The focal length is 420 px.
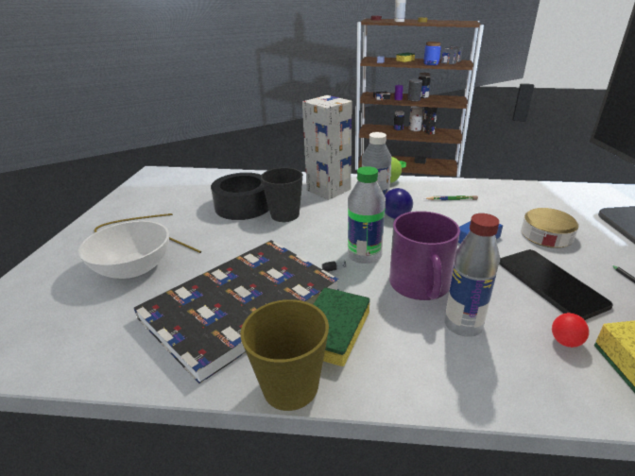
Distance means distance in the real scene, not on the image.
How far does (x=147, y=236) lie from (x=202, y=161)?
216.7 cm

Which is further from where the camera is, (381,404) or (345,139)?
(345,139)

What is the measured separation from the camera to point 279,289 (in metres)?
0.566

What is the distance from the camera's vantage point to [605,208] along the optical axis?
2.461 ft

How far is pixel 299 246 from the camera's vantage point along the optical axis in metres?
0.690

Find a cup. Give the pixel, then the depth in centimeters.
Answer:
[283,194], 72.3 centimeters

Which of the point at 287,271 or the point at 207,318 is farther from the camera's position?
the point at 287,271

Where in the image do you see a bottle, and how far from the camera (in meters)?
[473, 277], 0.457 meters

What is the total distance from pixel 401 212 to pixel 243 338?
1.371ft

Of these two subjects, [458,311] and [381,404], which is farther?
[458,311]

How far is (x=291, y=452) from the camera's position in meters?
1.051

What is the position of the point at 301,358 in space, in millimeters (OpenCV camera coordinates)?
(-14, 108, 376)

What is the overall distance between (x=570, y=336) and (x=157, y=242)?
596 mm

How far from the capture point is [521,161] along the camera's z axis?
2.628 m

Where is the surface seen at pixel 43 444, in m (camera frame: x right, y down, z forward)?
(-0.692, 0.525, 1.113)

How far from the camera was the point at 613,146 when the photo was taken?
0.793 meters

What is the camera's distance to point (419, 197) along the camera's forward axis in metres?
0.830

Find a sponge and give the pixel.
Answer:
[342,322]

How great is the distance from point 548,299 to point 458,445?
0.830ft

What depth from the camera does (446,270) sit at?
546 millimetres
